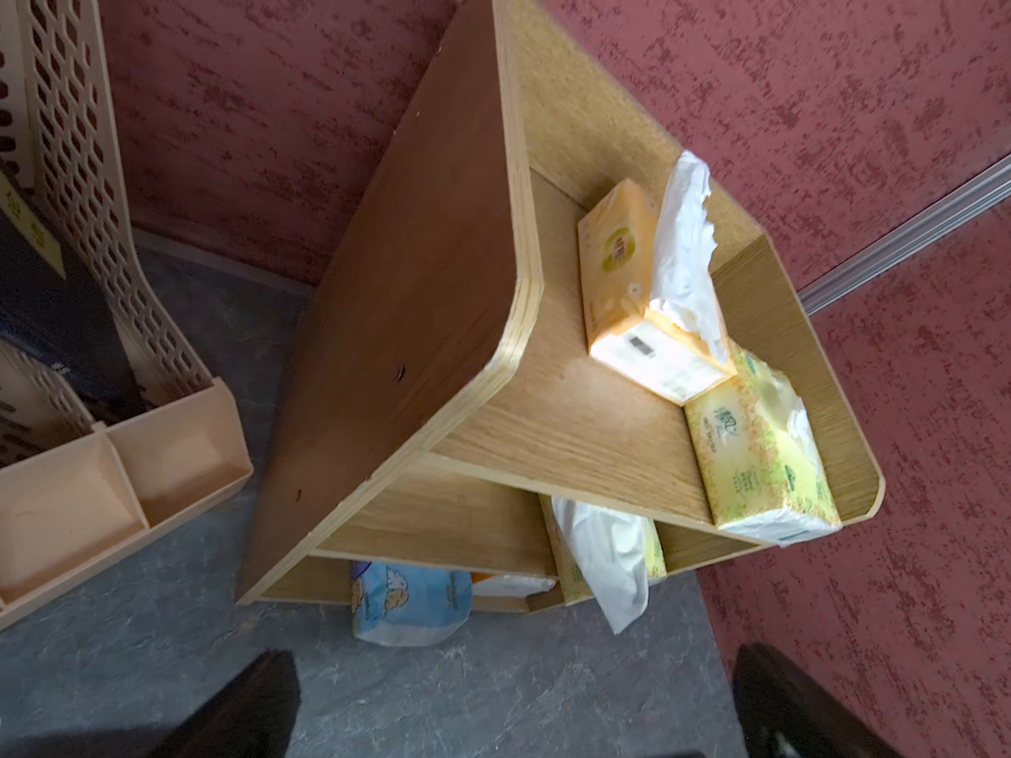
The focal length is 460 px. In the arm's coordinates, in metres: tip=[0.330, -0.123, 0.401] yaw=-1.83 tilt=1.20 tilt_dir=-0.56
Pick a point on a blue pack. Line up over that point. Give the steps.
Blue pack: pixel (408, 603)
Where the gripper would land: (202, 738)
Gap right in the image ≈ 0.124 m
Gap up in the image ≈ 0.099 m
Image right, in the arm's axes = (cos(yaw), sin(yaw)) = (cos(-1.83), sin(-1.83)) = (-0.256, -0.967)
Image up, in the arm's axes = (-sin(yaw), cos(yaw)) = (0.967, -0.256)
Move = gap right × image right + gap up × image up = 0.124 × (-0.256, -0.967) + 0.099 × (0.967, -0.256) = (0.064, -0.145) m
New position = tip + move = (0.330, -0.123) + (0.064, -0.145) = (0.394, -0.268) m
Length of the move = √(0.064² + (-0.145)²) = 0.158 m
Already lined up (within 0.02 m)? 0.158 ≥ 0.02, so no
